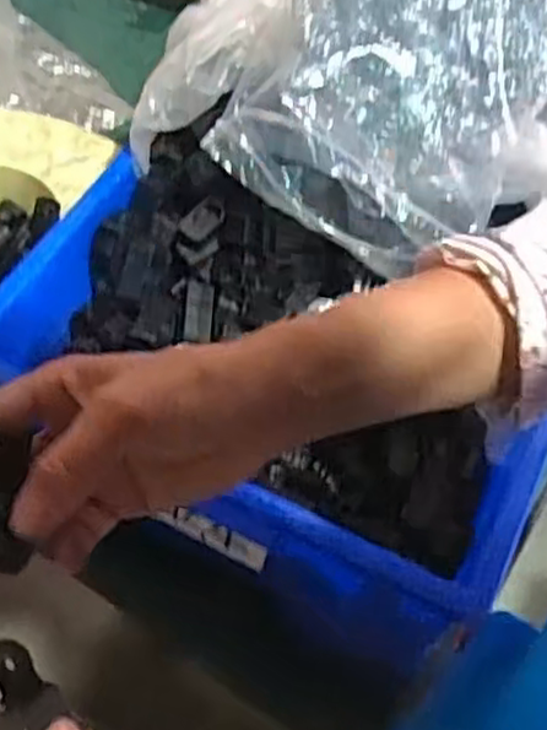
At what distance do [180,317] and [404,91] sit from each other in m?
0.204

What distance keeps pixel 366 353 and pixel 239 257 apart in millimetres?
254

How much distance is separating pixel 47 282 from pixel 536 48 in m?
0.324

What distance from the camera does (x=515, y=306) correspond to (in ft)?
1.151

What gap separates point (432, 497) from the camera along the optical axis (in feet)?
1.819

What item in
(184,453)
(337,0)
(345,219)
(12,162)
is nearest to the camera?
(184,453)

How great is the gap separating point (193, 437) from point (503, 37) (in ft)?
1.047

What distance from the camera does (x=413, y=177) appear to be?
0.560 metres

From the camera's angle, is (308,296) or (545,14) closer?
(545,14)

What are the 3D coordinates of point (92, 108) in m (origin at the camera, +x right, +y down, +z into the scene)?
(-0.169, -0.236, 0.809)

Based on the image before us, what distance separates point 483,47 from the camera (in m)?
0.507

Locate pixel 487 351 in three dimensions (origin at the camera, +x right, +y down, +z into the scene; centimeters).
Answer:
(8.7, -0.4, 36.0)

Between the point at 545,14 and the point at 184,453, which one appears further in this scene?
the point at 545,14

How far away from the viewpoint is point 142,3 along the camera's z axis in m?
0.932

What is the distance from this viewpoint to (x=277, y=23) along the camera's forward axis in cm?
51.0

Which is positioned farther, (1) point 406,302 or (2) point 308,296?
(2) point 308,296

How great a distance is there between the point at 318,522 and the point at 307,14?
281 millimetres

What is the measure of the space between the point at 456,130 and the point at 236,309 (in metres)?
0.184

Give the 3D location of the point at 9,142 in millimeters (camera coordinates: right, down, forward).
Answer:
(-198, -165, 644)

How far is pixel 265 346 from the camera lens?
0.336m

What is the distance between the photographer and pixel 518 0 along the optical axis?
1.689 feet

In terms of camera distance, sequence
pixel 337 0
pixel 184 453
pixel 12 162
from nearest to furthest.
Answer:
pixel 184 453 → pixel 337 0 → pixel 12 162

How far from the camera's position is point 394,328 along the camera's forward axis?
1.150 feet
